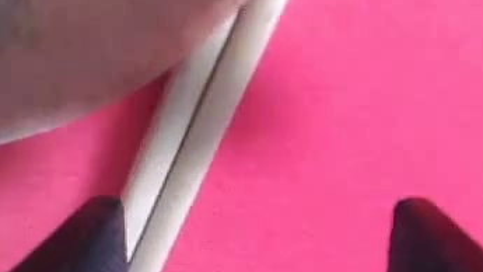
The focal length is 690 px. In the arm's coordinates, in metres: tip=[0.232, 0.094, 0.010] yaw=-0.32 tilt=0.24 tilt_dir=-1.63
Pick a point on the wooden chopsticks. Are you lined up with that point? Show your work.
Wooden chopsticks: at (231, 62)
Going straight down, the gripper lands at: (256, 172)
Gap right in the picture ≈ -0.005 m
Gap up in the picture ≈ 0.027 m
Picture right, in the arm's axes = (cos(yaw), sin(yaw)) = (cos(-0.32), sin(-0.32)) = (0.949, -0.315)
Picture up, in the arm's axes = (-sin(yaw), cos(yaw)) = (0.315, 0.949)
Move = gap right × picture right + gap up × picture up = -0.005 × (0.949, -0.315) + 0.027 × (0.315, 0.949) = (0.004, 0.027) m
Goal = tip + move = (0.232, 0.094) + (0.004, 0.027) = (0.236, 0.121) m
Distance to move = √(0.004² + 0.027²) = 0.027 m
Lined up (within 0.02 m)? 0.027 ≥ 0.02, so no
